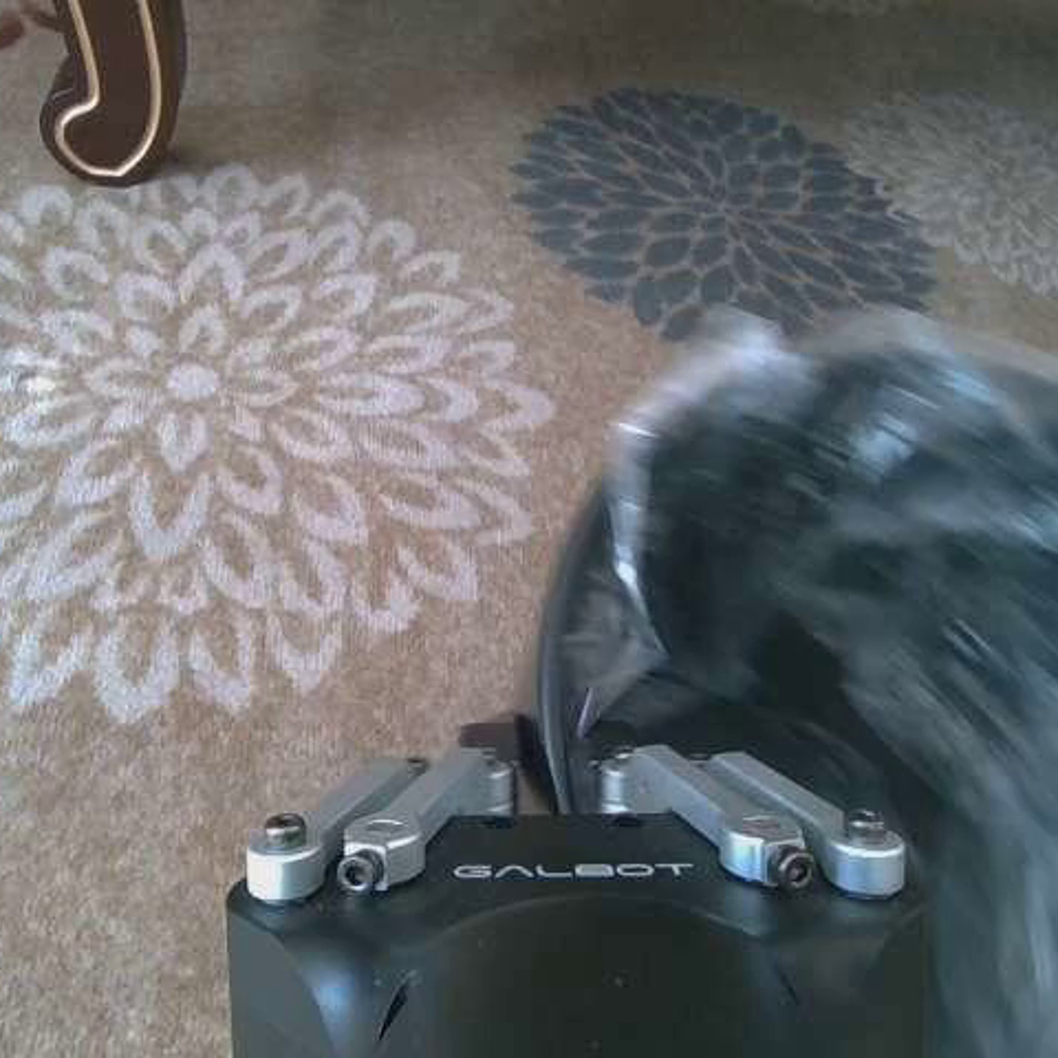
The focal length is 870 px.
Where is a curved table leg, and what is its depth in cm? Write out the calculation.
Pixel: (111, 104)
Opposite edges: (56, 80), (176, 96)
Apparent size = sqrt((176 - 56)^2 + (96 - 80)^2) = 121 px
Real size ≈ 8.5 cm
Distance from the camera = focal length * real size / apparent size = 870 * 8.5 / 121 = 61.1 cm
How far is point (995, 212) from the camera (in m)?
0.83
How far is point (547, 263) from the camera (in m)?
0.67
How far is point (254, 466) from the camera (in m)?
0.52
